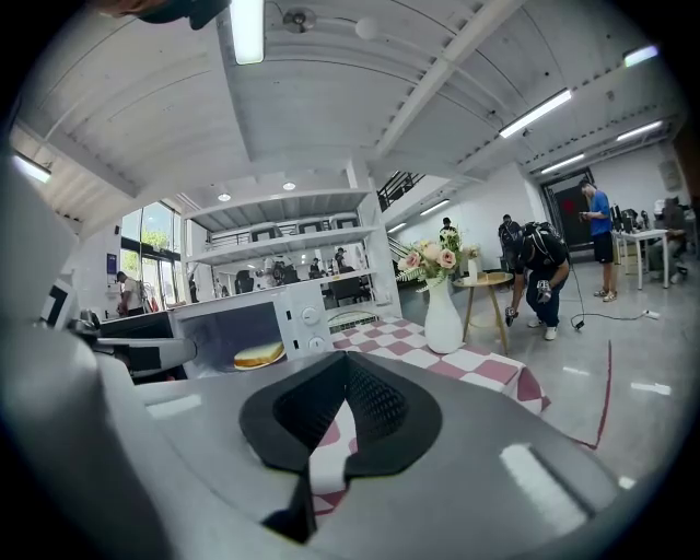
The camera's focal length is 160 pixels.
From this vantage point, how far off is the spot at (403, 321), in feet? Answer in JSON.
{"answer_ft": 2}
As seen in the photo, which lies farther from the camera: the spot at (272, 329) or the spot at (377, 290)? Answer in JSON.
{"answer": "spot at (377, 290)"}
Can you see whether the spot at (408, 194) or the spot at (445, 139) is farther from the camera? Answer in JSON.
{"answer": "spot at (408, 194)"}
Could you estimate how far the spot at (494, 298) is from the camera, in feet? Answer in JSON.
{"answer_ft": 4}
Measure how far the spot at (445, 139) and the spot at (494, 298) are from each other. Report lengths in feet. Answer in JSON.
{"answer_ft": 9}
